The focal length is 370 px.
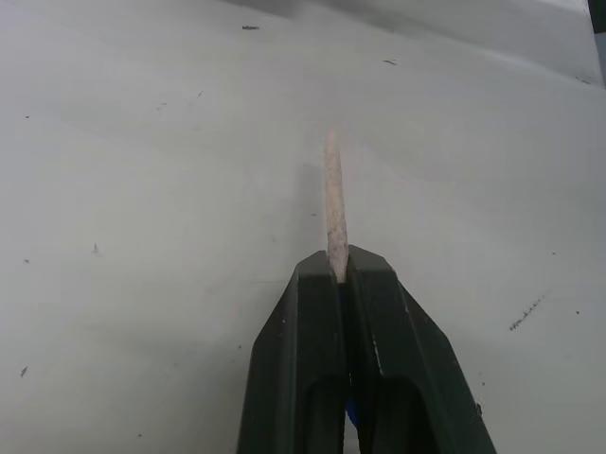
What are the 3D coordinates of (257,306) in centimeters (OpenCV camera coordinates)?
(-1.2, 2.1, 9.9)

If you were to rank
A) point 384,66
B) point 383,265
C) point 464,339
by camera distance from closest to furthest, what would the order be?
point 383,265 < point 464,339 < point 384,66

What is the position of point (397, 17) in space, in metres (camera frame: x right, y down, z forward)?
(0.045, -0.101, 0.178)

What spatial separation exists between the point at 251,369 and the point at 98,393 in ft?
0.147

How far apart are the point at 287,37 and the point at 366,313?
13.4 cm

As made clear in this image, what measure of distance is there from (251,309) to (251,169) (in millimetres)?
46

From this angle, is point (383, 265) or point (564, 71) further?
point (564, 71)

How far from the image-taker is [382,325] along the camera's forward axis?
0.065m

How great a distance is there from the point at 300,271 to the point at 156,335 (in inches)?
1.61

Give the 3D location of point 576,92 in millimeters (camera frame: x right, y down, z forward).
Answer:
(124, -61, 168)

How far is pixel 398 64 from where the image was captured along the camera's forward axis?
0.159 meters

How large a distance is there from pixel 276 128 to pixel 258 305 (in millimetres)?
64

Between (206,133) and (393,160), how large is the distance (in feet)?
0.213

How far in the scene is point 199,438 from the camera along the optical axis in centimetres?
8.1

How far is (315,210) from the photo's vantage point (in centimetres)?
11.6

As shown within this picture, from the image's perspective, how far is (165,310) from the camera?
0.313 ft

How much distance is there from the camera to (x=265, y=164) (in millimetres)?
123

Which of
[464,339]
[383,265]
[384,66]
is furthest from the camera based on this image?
[384,66]

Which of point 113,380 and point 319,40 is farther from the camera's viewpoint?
point 319,40

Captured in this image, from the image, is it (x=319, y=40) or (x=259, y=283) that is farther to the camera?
(x=319, y=40)

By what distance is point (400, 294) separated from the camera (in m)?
0.071

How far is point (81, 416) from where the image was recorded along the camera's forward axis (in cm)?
8.1

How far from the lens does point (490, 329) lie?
0.104 metres
